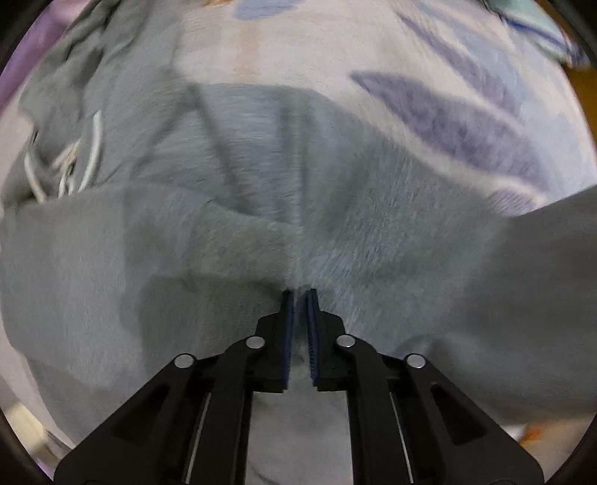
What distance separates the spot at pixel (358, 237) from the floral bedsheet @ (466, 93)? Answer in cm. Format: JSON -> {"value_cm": 18.8}
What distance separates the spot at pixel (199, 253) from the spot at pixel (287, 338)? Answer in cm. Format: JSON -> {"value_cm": 7.1}
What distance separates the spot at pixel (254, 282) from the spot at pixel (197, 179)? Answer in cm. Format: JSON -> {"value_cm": 6.7}
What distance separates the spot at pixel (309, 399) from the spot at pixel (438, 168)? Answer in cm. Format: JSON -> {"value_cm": 17.6}
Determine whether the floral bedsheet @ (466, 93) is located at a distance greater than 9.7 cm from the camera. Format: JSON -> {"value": true}
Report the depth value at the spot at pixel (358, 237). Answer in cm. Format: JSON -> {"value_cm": 12.8}
